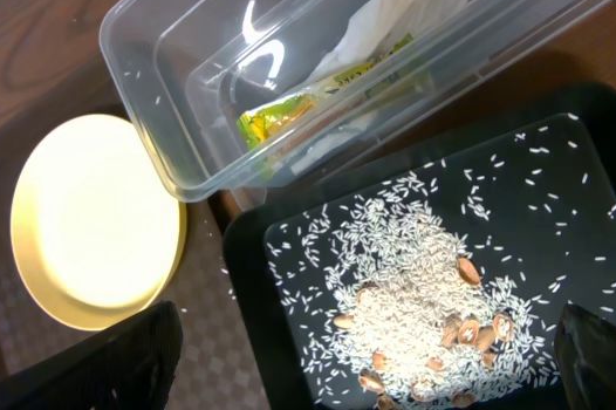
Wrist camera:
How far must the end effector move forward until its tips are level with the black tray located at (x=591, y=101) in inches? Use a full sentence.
Counting only the direction the gripper points, the black tray located at (x=591, y=101) is ahead of the jaw tips by 6.2 inches.

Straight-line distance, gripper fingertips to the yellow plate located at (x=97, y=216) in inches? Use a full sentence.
The yellow plate located at (x=97, y=216) lies roughly 13.7 inches from the fingertips.

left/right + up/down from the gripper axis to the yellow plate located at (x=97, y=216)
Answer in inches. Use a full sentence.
The alignment correction needed for the yellow plate located at (x=97, y=216) in the gripper frame is 9.6 inches left and 3.4 inches down.

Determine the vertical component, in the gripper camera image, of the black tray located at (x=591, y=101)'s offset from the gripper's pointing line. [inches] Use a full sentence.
To bring the jaws onto the black tray located at (x=591, y=101) vertically in the wrist view, the gripper should travel 1.2 inches up.

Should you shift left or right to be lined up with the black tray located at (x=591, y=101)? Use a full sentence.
Compared with the jaws, the black tray located at (x=591, y=101) is off to the right.

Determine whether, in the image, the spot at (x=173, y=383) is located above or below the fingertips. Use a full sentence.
The spot at (x=173, y=383) appears below the fingertips in the image.

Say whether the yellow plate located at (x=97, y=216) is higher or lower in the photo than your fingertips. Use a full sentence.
In the photo, the yellow plate located at (x=97, y=216) appears higher than the fingertips.

